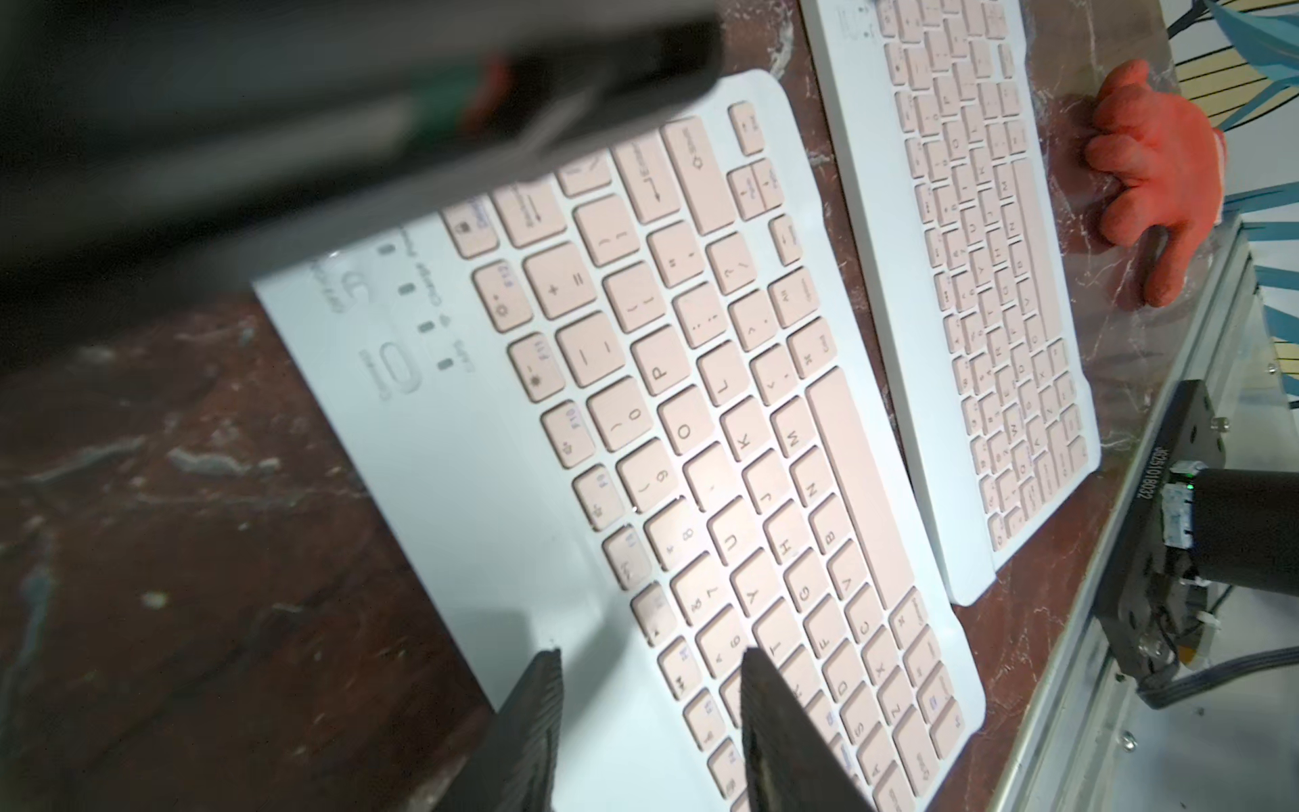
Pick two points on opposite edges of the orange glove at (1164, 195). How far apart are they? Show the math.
True size ~ 13.4 cm
Edge pixels: (1137, 59), (1183, 286)
Size in the image = sqrt((1183 - 1137)**2 + (286 - 59)**2) = 232 px
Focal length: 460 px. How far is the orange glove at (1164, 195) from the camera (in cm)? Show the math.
Distance = focal length * true size / size in the image = 460 * 13.4 / 232 = 26.6 cm
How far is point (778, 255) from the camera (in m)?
0.143
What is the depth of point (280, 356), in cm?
8.8
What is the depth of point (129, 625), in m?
0.077
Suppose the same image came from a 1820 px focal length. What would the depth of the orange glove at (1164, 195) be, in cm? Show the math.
Distance = focal length * true size / size in the image = 1820 * 13.4 / 232 = 105.1 cm
